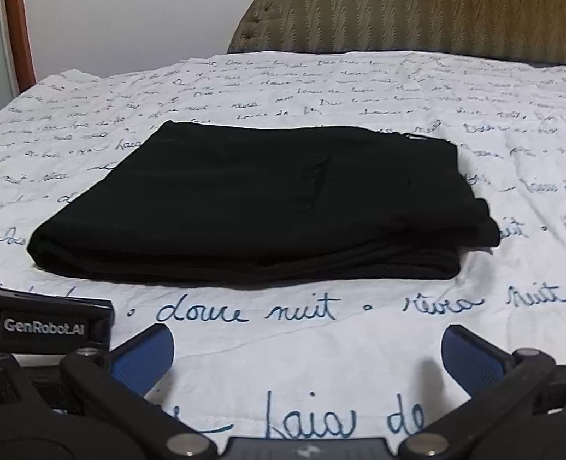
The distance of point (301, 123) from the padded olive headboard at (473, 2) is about 97cm.
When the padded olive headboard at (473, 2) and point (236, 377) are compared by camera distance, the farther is the padded olive headboard at (473, 2).
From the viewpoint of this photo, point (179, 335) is 18cm away.
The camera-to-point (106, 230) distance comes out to 22cm.
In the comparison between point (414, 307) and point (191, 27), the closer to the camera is point (414, 307).
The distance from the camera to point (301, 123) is 44cm.
